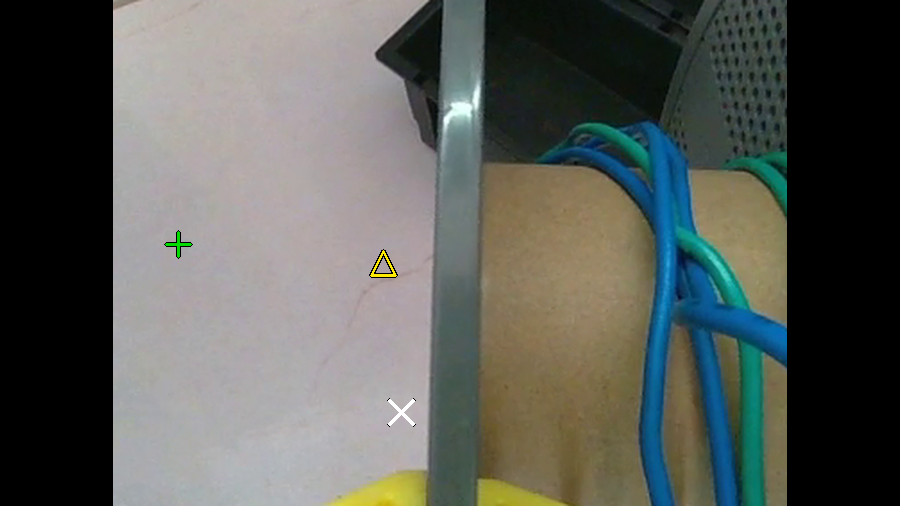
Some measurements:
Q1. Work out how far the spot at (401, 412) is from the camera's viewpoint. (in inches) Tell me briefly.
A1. About 16.4 inches from the camera.

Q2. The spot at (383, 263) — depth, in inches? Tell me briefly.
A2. Its depth is about 17.7 inches.

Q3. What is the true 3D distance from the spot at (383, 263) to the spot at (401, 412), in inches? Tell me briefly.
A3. The distance is about 3.7 inches.

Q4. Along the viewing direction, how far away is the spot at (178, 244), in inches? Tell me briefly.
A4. Depth: 18.5 inches.

